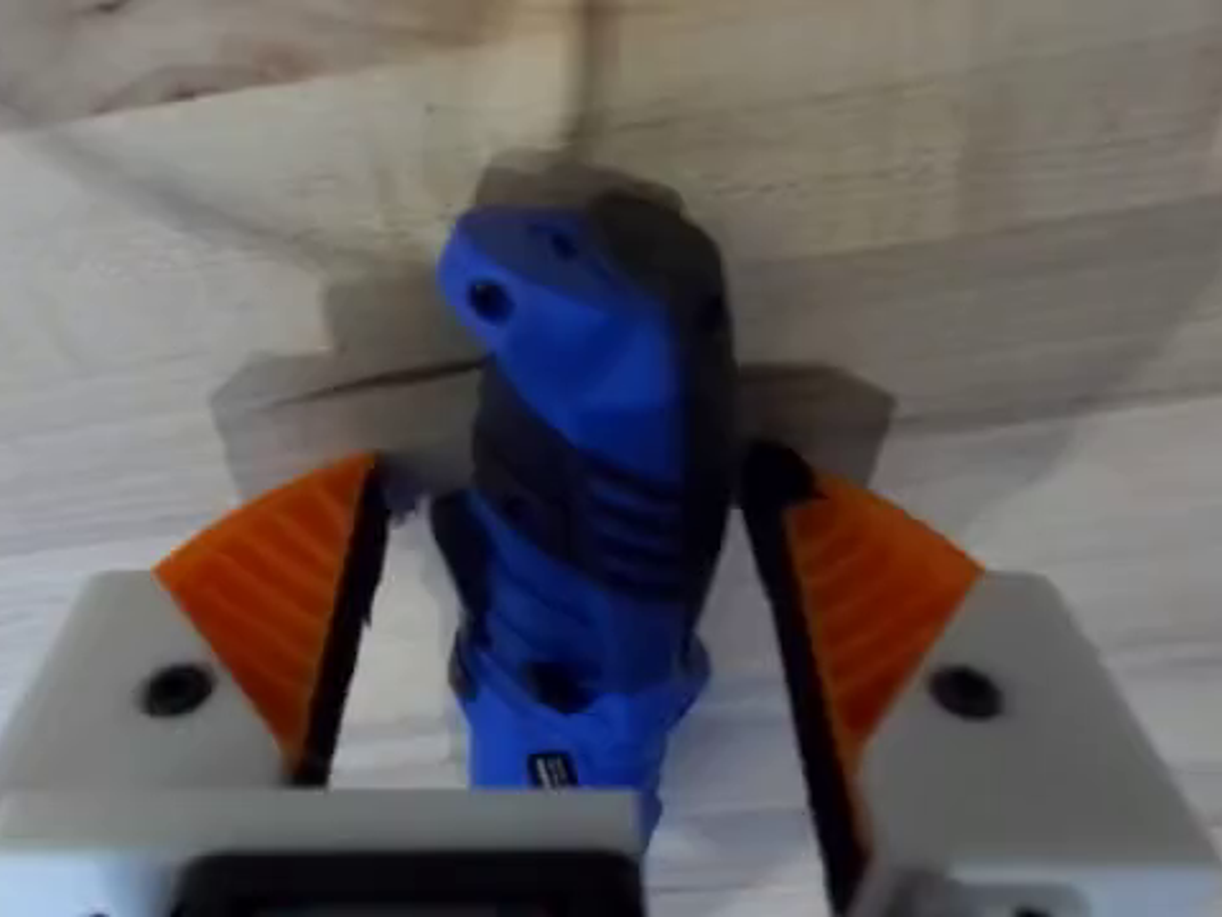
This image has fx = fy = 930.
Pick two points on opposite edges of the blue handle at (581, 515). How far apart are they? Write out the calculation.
Real span ~ 6.0 cm
Opposite edges: (433, 512), (726, 518)
Apparent span = sqrt((726 - 433)**2 + (518 - 512)**2) = 293 px
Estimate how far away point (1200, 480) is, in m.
0.200
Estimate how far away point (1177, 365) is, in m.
0.181
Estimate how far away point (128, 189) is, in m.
0.157
